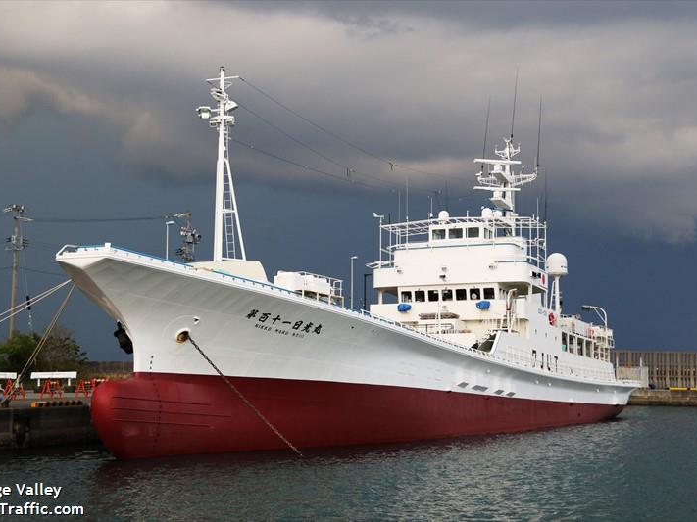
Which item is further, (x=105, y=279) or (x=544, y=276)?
(x=544, y=276)

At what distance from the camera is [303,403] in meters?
23.1

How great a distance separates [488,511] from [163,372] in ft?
28.8

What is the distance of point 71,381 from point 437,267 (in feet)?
63.4

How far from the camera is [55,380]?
127ft

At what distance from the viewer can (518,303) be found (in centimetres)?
3300

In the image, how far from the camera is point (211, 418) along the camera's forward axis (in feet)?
71.1

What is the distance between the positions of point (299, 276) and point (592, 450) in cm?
1204

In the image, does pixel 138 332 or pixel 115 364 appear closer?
pixel 138 332

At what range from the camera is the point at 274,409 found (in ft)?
74.0

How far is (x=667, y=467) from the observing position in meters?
25.2

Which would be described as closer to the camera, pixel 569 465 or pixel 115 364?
pixel 569 465

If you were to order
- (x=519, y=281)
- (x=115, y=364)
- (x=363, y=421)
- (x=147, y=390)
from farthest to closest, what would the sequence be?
(x=115, y=364), (x=519, y=281), (x=363, y=421), (x=147, y=390)

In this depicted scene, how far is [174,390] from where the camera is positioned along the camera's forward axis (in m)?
21.2

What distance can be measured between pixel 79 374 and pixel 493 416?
24.4m

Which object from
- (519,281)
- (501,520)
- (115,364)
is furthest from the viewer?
(115,364)

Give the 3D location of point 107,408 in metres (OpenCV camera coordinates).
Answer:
(-5.95, 3.65, 20.44)

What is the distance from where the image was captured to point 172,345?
2120cm

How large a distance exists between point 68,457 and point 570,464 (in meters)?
14.7

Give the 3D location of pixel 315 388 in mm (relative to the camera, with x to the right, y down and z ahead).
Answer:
(-936, 3575, 23346)

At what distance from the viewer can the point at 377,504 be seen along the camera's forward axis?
1772cm

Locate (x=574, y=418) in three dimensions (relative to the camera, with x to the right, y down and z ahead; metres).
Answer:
(10.45, 7.29, 38.63)

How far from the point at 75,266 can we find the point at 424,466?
410 inches
